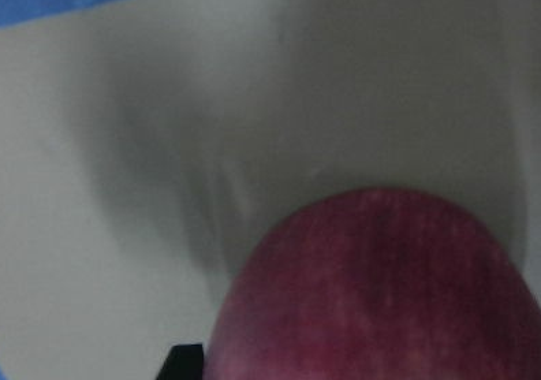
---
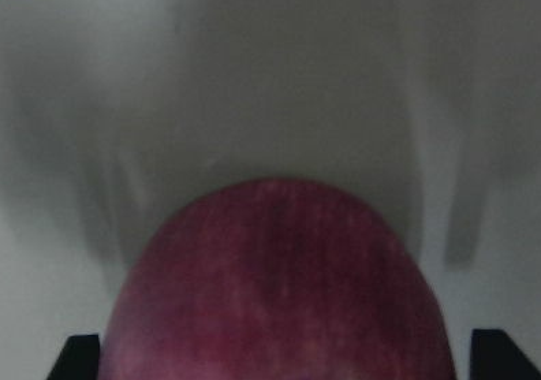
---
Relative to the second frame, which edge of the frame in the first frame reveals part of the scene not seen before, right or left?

left

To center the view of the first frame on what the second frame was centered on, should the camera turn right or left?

right

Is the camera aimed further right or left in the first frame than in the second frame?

left

